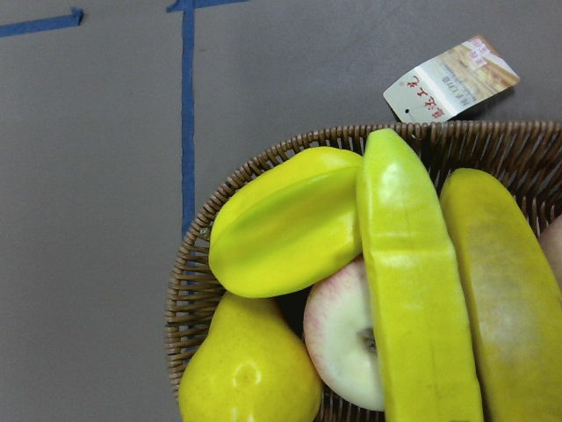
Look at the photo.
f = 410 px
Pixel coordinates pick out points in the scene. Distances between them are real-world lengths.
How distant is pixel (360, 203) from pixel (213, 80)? about 176mm
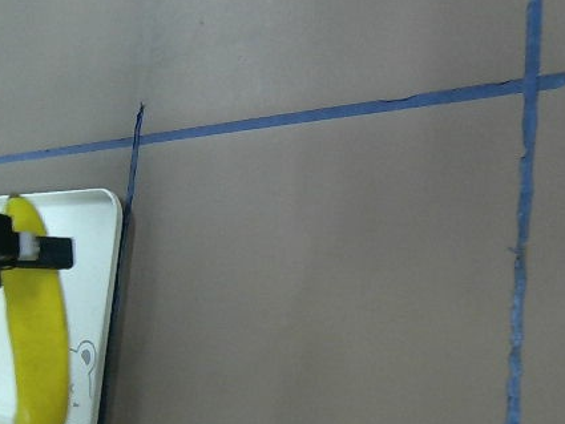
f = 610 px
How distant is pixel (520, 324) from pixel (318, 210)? about 182mm
